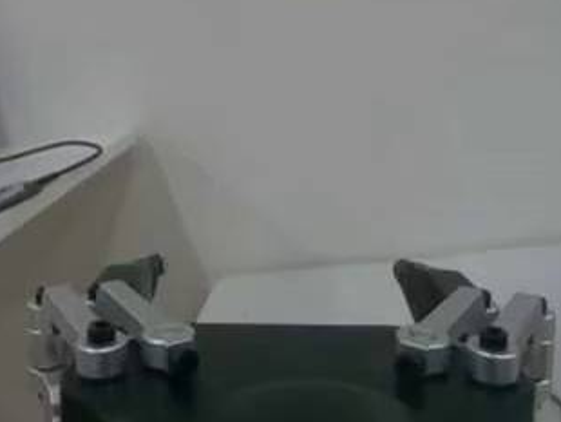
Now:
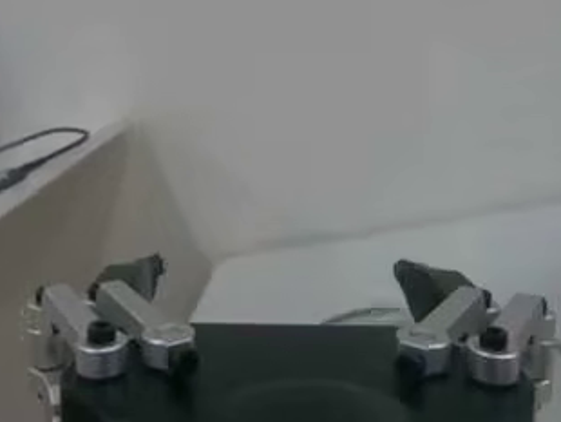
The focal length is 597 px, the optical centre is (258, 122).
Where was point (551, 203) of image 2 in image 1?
[548, 244]
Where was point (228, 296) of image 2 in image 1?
[229, 307]
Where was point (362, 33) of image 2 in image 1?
[374, 65]
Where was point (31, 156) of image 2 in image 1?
[46, 170]
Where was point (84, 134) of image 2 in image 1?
[97, 150]
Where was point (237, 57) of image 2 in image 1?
[250, 79]
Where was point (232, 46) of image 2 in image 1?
[246, 68]
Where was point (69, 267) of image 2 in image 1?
[70, 273]
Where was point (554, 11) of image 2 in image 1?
out of view
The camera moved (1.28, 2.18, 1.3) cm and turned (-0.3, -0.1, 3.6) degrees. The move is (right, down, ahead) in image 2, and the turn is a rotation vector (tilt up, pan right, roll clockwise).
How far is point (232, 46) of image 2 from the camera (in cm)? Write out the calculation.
In image 1: (246, 68)
Lens distortion: small
With the camera's turn undone = (246, 68) rotated by (0.3, 0.1, -3.6) degrees = (244, 66)
Parallax in y = 66 − 46 = 20 px
Pixels from centre = 66 − 122 = -56 px
Depth = (focal length × move down − pixels from centre × move ahead) ÷ parallax = (597 × 2.18 − (-56) × 1.3) ÷ 20 = (1301.46 − (-72.8)) ÷ 20 = 1374.26 ÷ 20 = 68.7 cm
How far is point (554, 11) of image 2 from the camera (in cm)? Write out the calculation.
In image 1: out of view, so can't triangulate
Depth ≈ 61.8 cm
